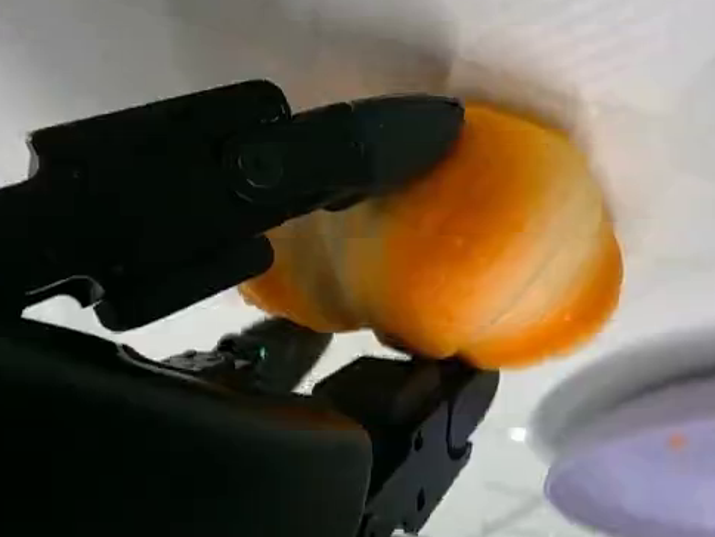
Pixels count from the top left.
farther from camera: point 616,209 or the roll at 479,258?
point 616,209
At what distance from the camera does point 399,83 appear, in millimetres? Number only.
134
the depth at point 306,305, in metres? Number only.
0.139
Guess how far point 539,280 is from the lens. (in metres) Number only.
0.111
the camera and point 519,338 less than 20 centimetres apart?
Yes
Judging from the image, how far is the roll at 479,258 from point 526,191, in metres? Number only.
0.016
